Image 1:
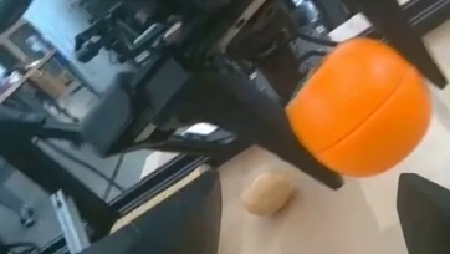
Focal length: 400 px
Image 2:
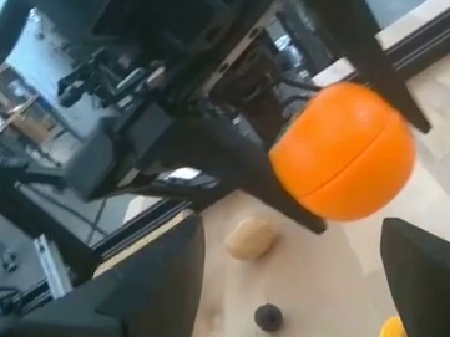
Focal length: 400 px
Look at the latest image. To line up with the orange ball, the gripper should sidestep right.
